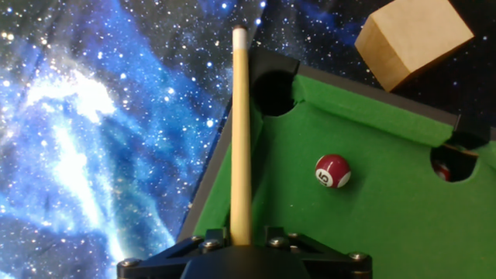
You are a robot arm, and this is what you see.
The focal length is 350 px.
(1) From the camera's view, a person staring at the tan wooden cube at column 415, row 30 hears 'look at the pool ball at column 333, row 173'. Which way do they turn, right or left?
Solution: Left.
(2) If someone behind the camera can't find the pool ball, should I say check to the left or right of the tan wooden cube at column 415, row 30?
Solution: Left.
